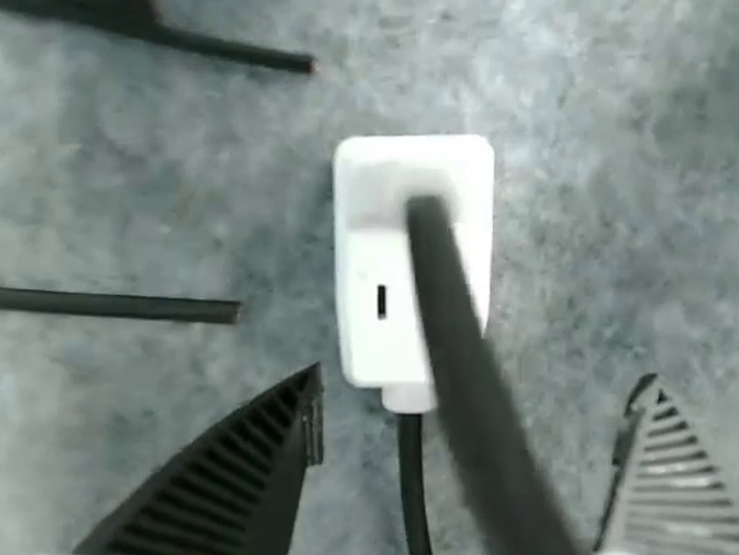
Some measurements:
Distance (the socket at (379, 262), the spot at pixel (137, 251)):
0.061 meters
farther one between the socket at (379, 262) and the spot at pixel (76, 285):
The spot at pixel (76, 285)
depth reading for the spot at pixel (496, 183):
0.135 meters
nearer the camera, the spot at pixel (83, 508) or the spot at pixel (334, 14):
The spot at pixel (334, 14)
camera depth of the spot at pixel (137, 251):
0.149 meters
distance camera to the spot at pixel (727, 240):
0.129 meters
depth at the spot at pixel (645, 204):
0.130 meters
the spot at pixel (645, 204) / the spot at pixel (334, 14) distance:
0.076 meters
